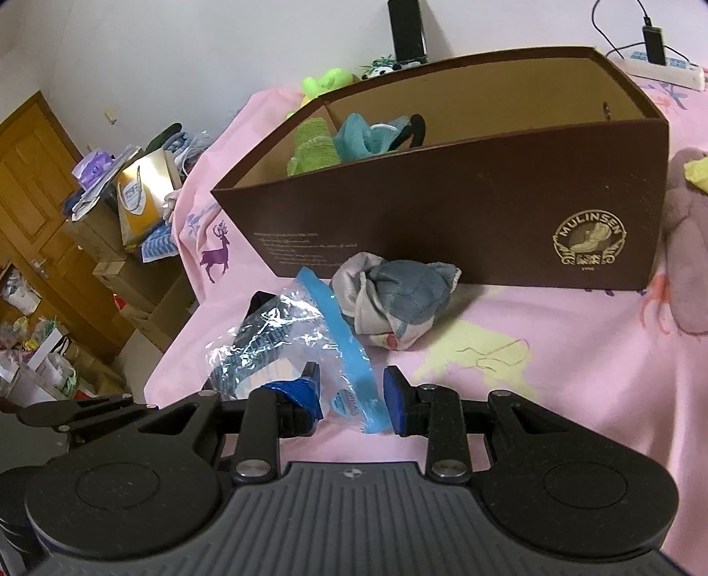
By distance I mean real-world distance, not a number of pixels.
<question>Distance, the spot at (450, 125) to the spot at (598, 338)?</question>
<answer>266 millimetres.</answer>
<question>Has the spot at (376, 49) got more than 400 millimetres of space between it and the camera? Return a boolean.</question>
<answer>True</answer>
<question>How far from the camera would you say the spot at (598, 338) is?</question>
<answer>147 millimetres.</answer>
